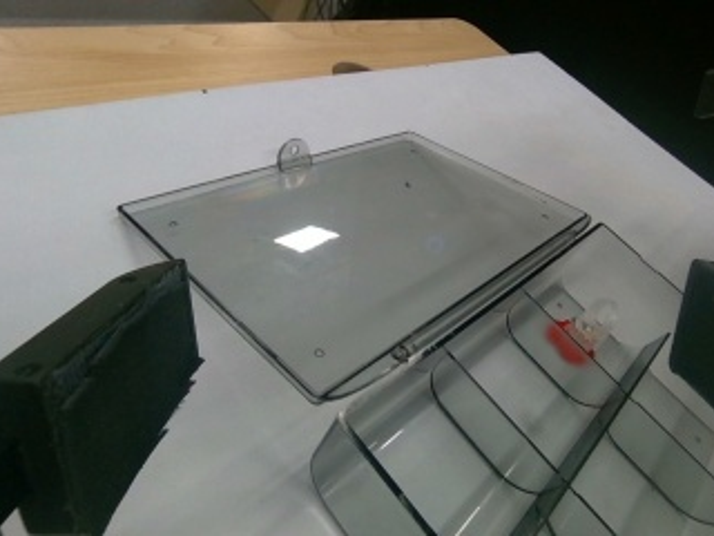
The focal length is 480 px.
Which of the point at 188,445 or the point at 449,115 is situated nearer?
the point at 188,445

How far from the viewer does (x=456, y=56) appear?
0.476m

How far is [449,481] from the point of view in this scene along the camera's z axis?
169 mm

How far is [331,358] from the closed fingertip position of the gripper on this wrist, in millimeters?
46

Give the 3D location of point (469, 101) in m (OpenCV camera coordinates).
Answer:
(0.089, -0.130, 0.374)

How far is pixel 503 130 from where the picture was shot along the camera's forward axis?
1.186ft

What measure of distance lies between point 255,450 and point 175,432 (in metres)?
0.026

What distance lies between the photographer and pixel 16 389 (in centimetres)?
5.0

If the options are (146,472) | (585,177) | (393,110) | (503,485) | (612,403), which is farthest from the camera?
(585,177)

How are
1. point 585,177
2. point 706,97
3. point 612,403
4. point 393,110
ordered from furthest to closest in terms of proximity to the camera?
point 585,177, point 393,110, point 706,97, point 612,403

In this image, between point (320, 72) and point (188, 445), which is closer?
point (188, 445)

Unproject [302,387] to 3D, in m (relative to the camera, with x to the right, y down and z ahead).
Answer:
(-0.015, 0.033, 0.134)

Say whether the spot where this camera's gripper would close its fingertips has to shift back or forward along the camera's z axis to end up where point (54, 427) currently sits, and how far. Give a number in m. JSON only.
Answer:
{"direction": "back", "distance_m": 0.060}

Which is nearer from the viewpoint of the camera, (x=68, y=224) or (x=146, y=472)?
(x=146, y=472)

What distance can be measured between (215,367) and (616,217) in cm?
29.7

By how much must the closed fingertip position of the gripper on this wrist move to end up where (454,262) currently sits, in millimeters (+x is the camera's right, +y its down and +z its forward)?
(34, -9, 135)

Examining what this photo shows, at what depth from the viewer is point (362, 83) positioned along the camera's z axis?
33.5 cm

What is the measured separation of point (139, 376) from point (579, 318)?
0.759 ft

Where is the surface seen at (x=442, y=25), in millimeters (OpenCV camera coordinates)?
(93, -262, 515)

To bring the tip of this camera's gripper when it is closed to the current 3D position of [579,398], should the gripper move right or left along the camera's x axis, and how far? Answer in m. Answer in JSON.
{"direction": "right", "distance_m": 0.084}

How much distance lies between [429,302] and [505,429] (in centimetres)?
6.4

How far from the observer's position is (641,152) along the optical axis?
42.7 cm

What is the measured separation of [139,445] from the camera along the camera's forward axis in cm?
6.5

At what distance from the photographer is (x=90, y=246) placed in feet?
0.607

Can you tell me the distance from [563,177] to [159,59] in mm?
287

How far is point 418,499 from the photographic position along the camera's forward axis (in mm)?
162
